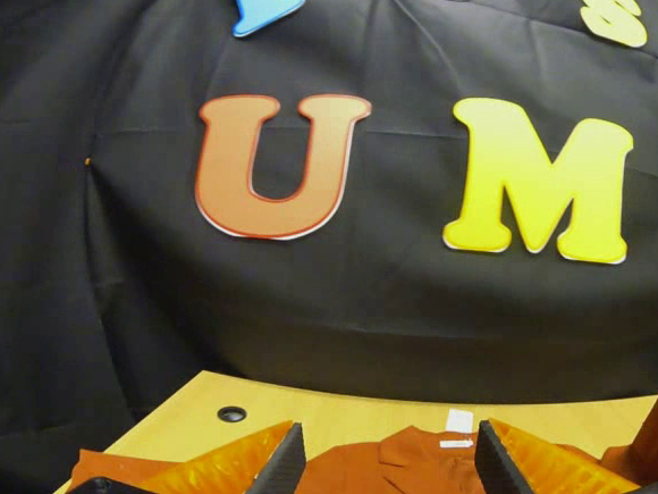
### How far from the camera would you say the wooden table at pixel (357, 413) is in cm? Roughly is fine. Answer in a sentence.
The camera is 57 centimetres from the wooden table at pixel (357, 413).

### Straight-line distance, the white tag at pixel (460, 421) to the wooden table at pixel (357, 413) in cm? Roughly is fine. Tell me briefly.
Estimated: 18 centimetres.

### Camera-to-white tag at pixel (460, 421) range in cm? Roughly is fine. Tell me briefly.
53 centimetres, roughly.

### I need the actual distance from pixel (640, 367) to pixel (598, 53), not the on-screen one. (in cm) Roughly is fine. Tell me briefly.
Somewhere around 75 centimetres.

